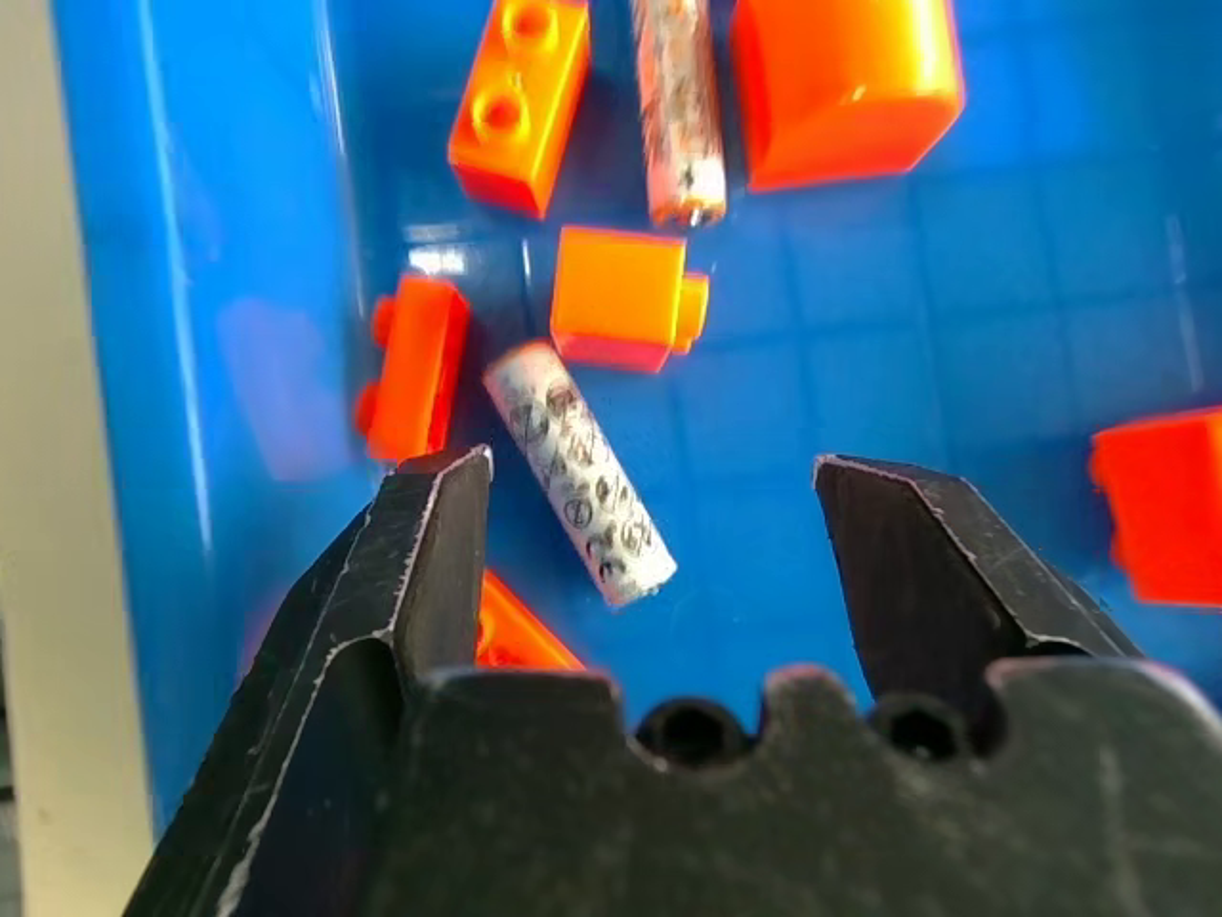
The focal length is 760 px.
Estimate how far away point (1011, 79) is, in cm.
14.3
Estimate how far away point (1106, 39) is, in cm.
14.3
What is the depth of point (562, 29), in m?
0.124
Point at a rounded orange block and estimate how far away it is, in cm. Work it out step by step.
Pixel: (850, 85)
Edges: (740, 97), (960, 70)
Apparent size = √((960 - 740)² + (97 - 70)²) = 222 px
Actual size ≈ 3.6 cm
Depth = focal length · actual size / apparent size = 760 · 3.6 / 222 = 12.3 cm
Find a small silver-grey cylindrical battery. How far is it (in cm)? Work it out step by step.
Pixel: (541, 405)
Edges: (511, 352), (647, 593)
Apparent size = √((647 - 511)² + (593 - 352)²) = 277 px
Actual size ≈ 4.8 cm
Depth = focal length · actual size / apparent size = 760 · 4.8 / 277 = 13.2 cm
